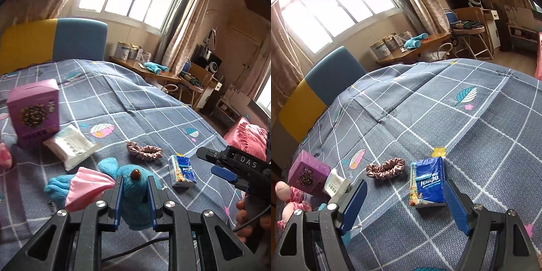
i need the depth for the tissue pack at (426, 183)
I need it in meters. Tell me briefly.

About 0.170 meters from the camera.

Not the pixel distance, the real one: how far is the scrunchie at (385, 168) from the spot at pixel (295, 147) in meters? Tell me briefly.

Roughly 0.976 meters in a straight line.

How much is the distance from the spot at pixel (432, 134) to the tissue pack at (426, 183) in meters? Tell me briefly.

Around 0.116 meters, point to point.

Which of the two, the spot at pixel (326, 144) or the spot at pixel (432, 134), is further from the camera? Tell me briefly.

That's the spot at pixel (326, 144).

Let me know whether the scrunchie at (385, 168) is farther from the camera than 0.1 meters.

yes

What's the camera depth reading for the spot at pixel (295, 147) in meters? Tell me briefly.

0.730 meters or so.

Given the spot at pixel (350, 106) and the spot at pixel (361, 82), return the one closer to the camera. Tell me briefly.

That's the spot at pixel (350, 106).

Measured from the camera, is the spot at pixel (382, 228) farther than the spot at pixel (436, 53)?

no

